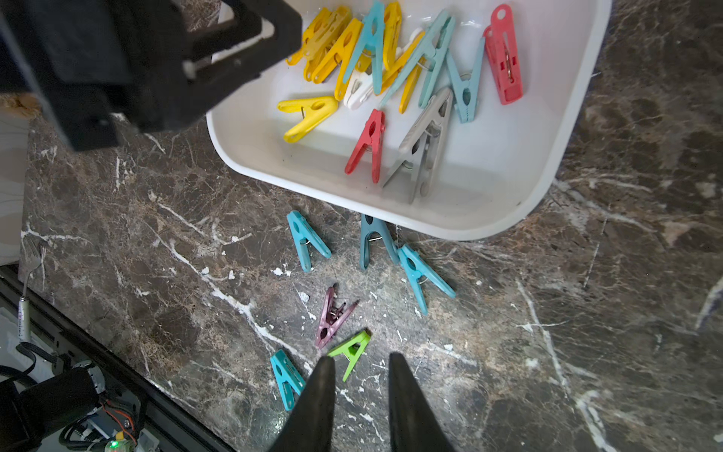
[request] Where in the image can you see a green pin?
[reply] (351, 348)
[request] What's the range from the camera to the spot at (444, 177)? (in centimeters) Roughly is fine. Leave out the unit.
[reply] 21
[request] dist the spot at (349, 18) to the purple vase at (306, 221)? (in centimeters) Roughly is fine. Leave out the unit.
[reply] purple vase not found
